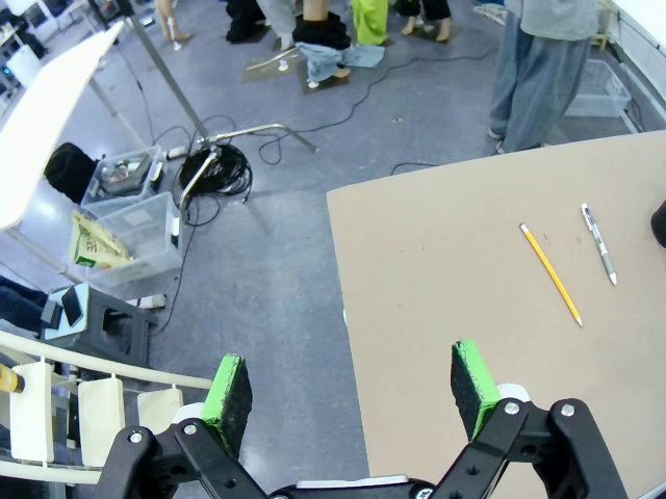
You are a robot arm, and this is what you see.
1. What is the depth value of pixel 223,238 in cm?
That's 180 cm.
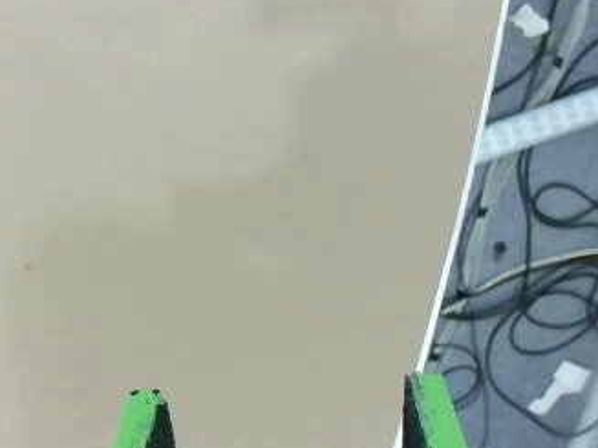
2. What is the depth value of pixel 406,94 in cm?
That's 27 cm.
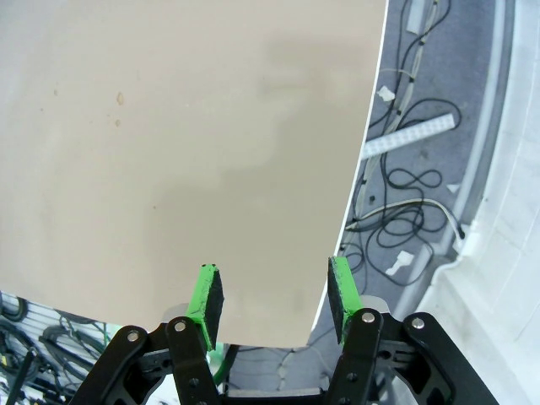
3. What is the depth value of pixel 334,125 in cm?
That's 27 cm.
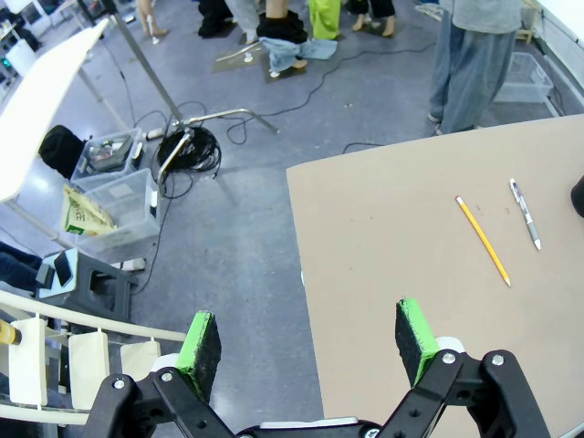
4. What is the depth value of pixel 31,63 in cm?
That's 368 cm.
